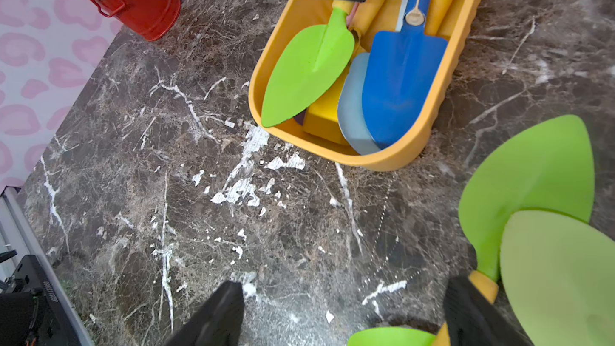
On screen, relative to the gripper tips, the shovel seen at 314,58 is higher.
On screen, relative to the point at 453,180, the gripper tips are lower.
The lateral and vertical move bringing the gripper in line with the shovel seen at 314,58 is 2.3 centimeters to the left and 3.1 centimeters up.
